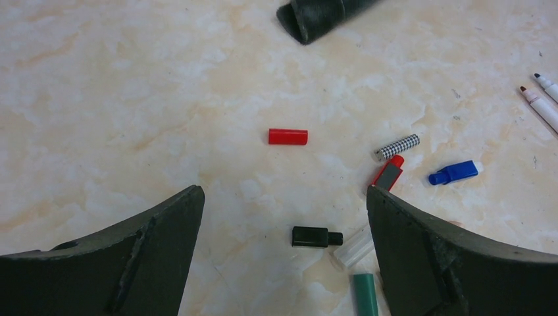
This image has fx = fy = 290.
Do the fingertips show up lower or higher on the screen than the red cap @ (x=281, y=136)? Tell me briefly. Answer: The fingertips are lower in the picture.
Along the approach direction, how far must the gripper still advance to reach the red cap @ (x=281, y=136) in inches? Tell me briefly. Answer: 2.9 inches forward.
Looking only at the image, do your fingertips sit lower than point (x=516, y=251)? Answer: No.
